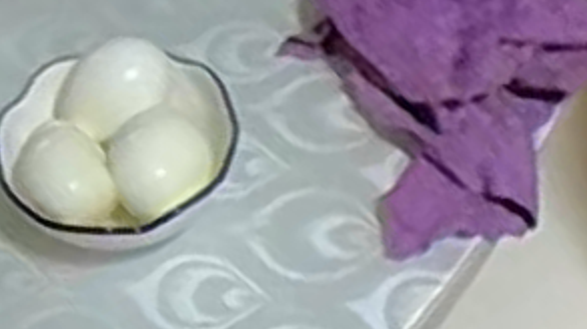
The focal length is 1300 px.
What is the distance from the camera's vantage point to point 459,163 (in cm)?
56.4

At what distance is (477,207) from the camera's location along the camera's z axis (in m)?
0.555

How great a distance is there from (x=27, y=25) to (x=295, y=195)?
18.1 cm

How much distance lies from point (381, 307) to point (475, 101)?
0.336 feet

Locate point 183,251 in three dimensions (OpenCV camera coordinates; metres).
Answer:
(-0.047, 0.037, 0.557)

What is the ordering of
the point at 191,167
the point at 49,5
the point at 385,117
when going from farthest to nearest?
the point at 49,5 → the point at 385,117 → the point at 191,167

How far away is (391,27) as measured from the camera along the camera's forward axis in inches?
23.30

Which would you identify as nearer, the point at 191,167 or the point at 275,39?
the point at 191,167

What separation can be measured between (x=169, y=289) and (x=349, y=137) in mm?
112

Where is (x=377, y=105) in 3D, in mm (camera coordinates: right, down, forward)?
(38, -27, 594)

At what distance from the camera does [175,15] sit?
650 millimetres

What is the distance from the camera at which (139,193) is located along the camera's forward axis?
517mm

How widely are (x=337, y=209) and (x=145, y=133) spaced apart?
9.2 centimetres

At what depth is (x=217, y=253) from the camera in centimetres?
55.7

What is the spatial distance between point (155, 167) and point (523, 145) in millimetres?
167

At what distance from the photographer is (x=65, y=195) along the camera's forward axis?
526 millimetres

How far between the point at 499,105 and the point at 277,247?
11.8 cm

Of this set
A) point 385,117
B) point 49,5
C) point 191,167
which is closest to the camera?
point 191,167

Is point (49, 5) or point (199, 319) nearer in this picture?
point (199, 319)

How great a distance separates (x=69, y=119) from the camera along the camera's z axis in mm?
546

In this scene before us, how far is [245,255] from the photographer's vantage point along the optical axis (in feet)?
1.825

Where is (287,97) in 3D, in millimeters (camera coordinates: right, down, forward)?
(-3, -32, 612)
